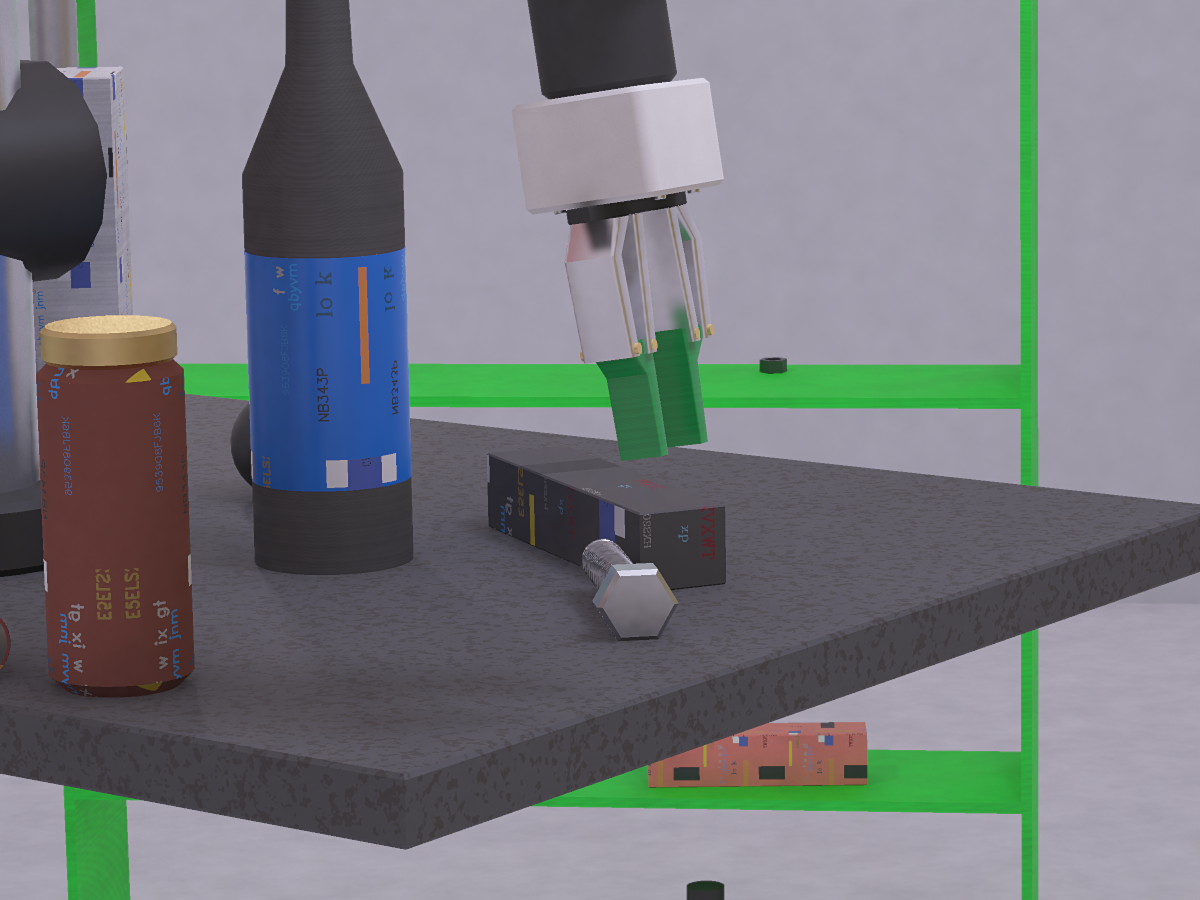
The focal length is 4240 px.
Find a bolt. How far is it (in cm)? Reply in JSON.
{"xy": [628, 592], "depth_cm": 183.6}
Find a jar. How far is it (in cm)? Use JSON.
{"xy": [115, 506], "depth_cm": 173.4}
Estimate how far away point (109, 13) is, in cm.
554.4
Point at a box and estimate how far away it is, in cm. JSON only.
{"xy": [608, 507], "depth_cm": 196.4}
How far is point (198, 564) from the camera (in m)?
2.02
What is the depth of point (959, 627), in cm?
192.9
